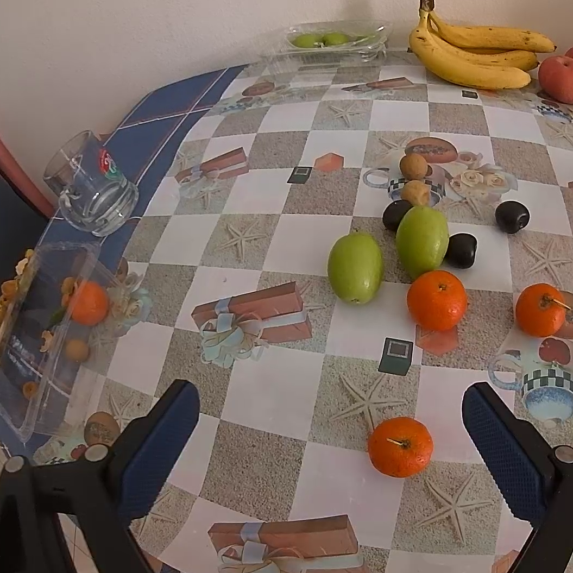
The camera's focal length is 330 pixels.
Is a gripper opening of 0.6 in too small to fit around the green fruit @ column 356, row 255? (Y/N) Y
Relative position in the image: is the tangerine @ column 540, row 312 right or left of the orange @ column 435, row 297? right
Does the orange @ column 435, row 297 come in narrower than 0.9 in? (Y/N) N
